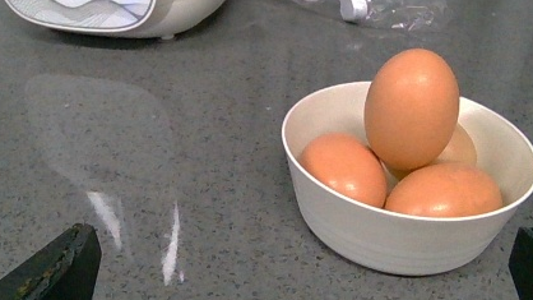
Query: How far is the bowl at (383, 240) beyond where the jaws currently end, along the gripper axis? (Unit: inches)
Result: 3.3 in
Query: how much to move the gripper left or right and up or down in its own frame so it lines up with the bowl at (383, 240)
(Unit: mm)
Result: right 45 mm, down 77 mm
